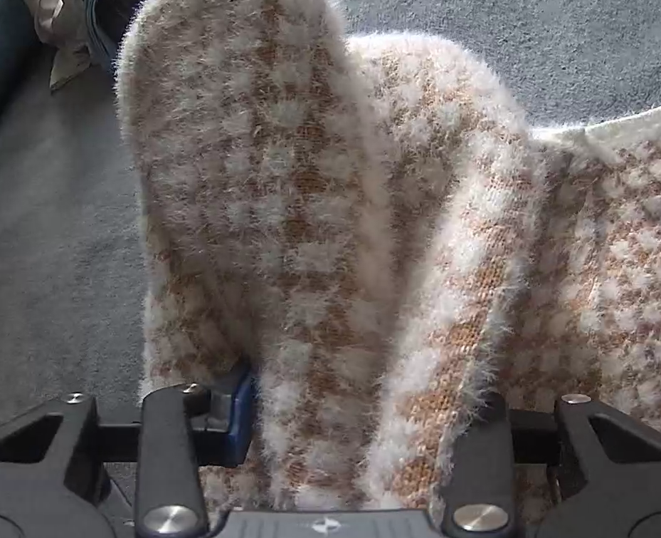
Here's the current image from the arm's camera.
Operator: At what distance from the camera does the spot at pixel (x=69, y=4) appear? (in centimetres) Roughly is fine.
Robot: 51 cm.
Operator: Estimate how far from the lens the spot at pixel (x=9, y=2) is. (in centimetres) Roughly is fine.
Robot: 60 cm.
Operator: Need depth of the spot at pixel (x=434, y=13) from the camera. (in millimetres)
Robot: 333 mm.
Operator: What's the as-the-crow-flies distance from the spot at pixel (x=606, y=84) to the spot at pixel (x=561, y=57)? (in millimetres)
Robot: 36 mm.
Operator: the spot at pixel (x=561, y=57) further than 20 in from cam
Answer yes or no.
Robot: No.
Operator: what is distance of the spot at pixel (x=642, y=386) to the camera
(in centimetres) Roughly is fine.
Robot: 16 cm.
